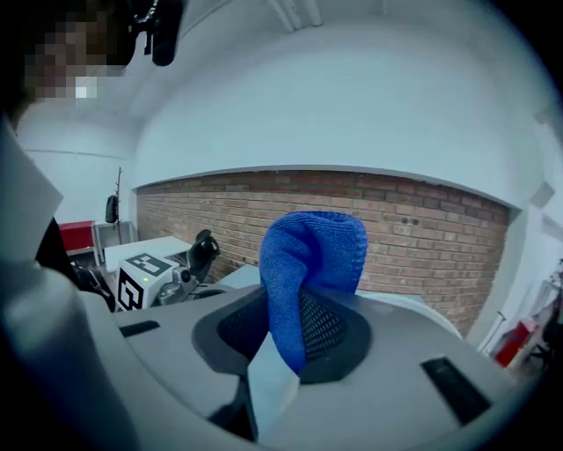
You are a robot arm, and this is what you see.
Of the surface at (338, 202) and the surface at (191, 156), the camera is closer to the surface at (338, 202).
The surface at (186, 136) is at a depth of 40.4 in.
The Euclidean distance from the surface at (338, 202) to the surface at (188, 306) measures 30.8 in.
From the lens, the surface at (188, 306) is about 2.1 in away.
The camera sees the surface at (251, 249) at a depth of 38.1 in.
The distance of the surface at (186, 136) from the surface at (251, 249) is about 50.8 in.
